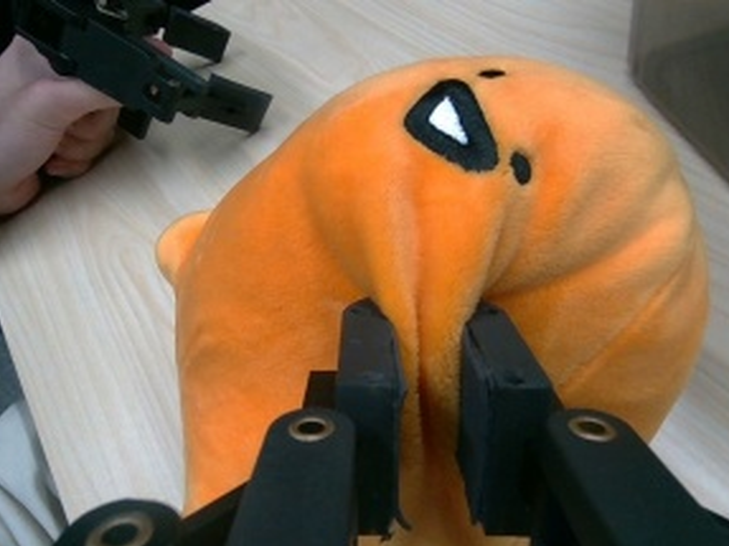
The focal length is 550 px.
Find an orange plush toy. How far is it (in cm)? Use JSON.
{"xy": [521, 217], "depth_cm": 9.3}
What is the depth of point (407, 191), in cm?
9.1
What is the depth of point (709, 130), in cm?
24.6
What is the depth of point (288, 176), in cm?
10.7
